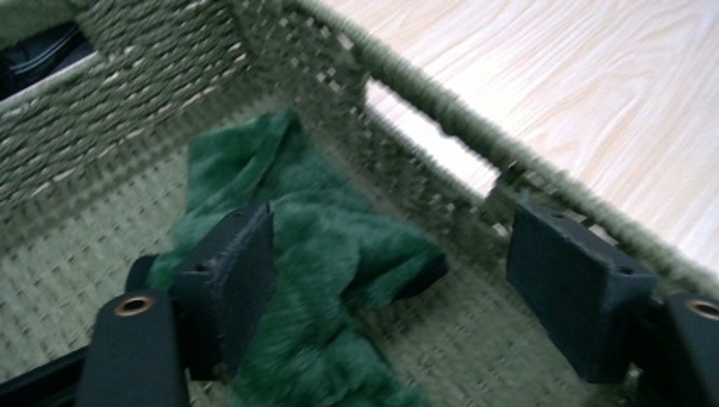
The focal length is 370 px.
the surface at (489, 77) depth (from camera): 12.0 inches.
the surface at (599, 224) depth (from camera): 4.8 inches.
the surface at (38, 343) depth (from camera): 8.5 inches.
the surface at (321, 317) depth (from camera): 6.2 inches.
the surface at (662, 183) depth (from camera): 9.9 inches.
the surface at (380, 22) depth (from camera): 13.4 inches.
